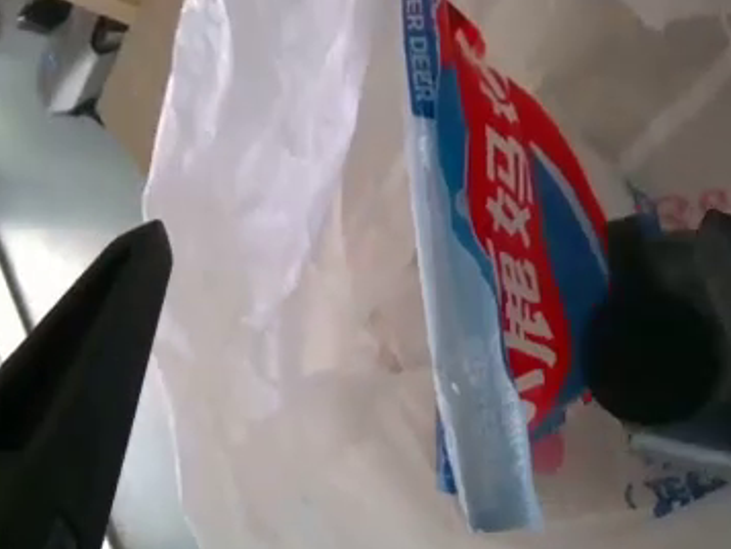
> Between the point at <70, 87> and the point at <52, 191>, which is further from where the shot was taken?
The point at <52, 191>.
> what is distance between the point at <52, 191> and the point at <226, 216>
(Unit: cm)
228.8 centimetres.
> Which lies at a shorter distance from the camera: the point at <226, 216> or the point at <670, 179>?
The point at <226, 216>.
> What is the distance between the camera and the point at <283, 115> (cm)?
14.0 centimetres.
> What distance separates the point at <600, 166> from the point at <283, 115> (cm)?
17.7 centimetres.
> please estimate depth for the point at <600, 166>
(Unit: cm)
27.4 centimetres.
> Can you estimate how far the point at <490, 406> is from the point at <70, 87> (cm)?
175.8 centimetres.
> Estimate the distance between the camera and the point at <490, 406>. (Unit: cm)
15.2 centimetres.
